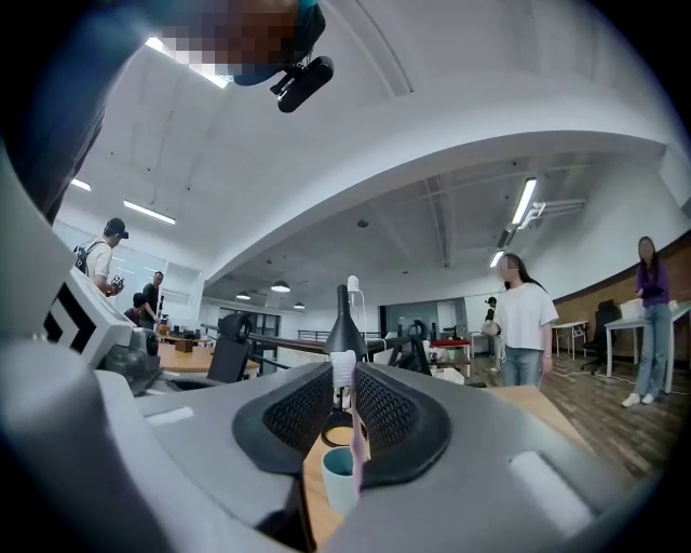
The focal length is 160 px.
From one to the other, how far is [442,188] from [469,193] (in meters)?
0.645

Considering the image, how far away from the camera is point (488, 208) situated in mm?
2610

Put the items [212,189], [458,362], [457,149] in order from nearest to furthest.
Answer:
[457,149] → [458,362] → [212,189]

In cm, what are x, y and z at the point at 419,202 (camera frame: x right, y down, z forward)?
(143.2, -148.5, 281.7)

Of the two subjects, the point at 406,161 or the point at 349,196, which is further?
the point at 349,196

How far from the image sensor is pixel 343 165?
1388 millimetres

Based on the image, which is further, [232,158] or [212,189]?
[212,189]

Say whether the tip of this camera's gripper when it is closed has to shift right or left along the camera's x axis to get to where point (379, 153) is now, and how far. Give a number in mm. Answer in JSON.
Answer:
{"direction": "right", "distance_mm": 292}

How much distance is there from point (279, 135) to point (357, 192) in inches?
70.34

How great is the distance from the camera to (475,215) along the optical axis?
2881 mm

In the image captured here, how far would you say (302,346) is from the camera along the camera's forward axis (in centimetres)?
111.2

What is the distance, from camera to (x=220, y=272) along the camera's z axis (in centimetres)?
304.1

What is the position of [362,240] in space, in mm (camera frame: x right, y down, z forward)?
(438, -1009, 4123)

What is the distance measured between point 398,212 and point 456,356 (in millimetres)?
2754

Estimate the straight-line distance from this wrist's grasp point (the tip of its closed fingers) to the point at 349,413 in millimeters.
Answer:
598

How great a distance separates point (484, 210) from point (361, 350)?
13.230 ft

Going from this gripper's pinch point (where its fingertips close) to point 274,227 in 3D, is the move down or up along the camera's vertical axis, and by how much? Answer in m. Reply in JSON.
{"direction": "up", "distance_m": 0.657}

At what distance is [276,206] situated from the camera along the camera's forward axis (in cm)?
202.5

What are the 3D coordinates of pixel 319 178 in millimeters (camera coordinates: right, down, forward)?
(-282, -1086, 1582)

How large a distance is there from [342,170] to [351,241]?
9.270 feet

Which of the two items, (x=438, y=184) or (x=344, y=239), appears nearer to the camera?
(x=438, y=184)

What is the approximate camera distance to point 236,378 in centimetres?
58.8

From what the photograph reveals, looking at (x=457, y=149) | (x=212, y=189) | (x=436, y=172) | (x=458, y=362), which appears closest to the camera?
(x=457, y=149)

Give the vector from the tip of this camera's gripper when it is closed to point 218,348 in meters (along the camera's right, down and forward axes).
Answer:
(-0.802, 0.388, 0.735)

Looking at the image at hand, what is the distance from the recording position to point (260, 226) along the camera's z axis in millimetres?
2122

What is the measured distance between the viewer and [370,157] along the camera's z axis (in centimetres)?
119.1

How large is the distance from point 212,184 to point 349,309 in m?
3.796
